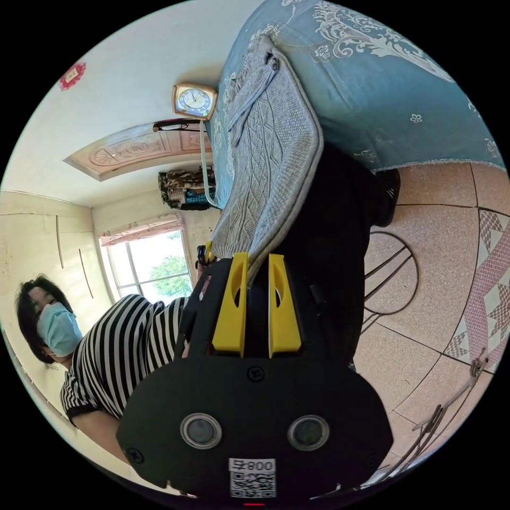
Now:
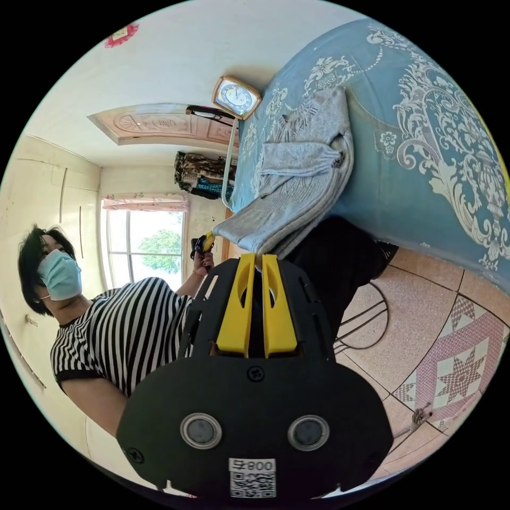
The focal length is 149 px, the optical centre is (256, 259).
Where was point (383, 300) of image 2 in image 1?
[405, 247]
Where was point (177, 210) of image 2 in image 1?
[173, 229]
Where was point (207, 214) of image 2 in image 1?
[203, 226]
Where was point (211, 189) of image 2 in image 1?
[200, 201]
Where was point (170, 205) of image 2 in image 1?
[165, 226]
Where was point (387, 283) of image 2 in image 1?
[402, 226]
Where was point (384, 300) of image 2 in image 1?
[405, 246]
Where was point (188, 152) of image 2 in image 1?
[168, 171]
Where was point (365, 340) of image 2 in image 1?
[398, 300]
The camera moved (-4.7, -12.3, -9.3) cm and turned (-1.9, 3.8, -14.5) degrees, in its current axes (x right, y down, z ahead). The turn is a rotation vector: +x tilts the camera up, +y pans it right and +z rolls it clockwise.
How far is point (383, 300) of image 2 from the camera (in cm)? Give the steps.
In image 1: (405, 247)
Lens distortion: too large to triangulate
Depth by eye ≈ 58.3 cm
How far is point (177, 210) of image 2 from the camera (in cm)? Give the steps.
In image 1: (173, 229)
Lens distortion: too large to triangulate
Depth by eye ≈ 276.4 cm
